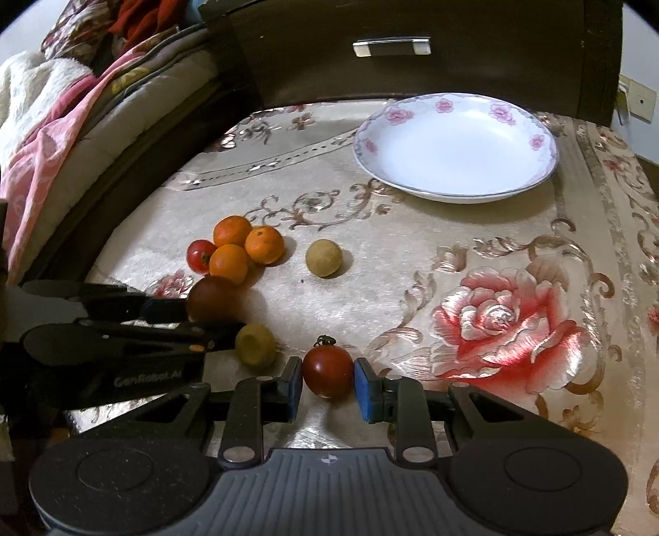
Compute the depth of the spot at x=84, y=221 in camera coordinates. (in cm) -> 27.3 centimetres
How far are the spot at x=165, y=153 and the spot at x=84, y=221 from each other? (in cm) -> 15.2 centimetres
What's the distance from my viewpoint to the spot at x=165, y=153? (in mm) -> 356 millimetres
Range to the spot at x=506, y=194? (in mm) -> 167 millimetres
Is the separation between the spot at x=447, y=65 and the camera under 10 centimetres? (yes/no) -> No
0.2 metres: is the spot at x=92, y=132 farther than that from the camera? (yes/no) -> Yes
